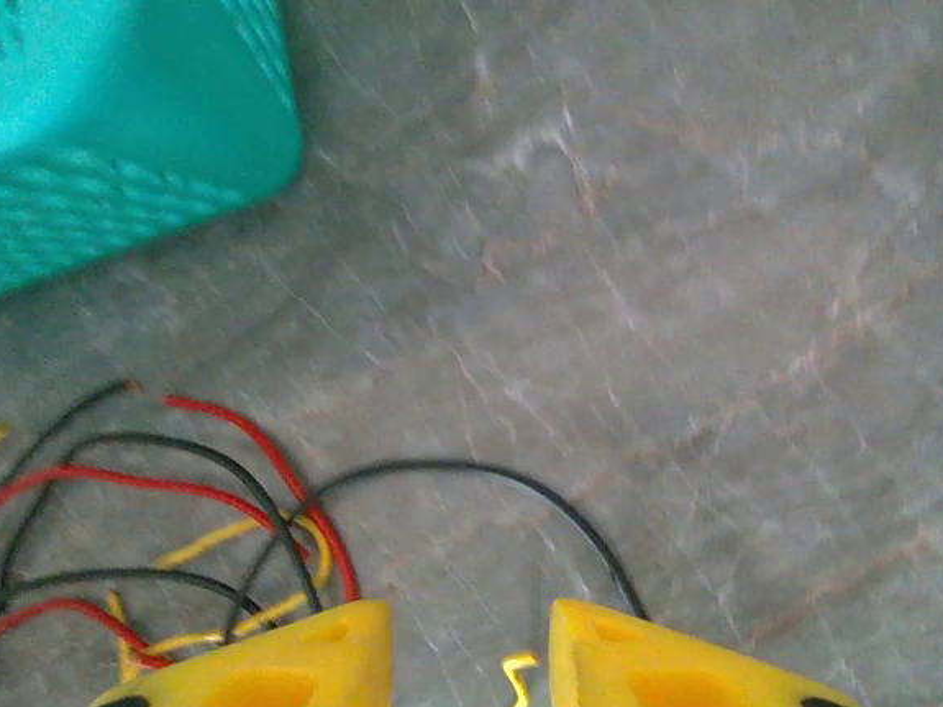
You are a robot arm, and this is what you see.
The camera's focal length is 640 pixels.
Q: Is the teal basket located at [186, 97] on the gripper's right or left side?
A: left
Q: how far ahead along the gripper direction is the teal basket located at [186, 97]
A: 7.4 cm
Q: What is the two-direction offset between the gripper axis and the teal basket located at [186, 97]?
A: left 5.9 cm; up 6.9 cm
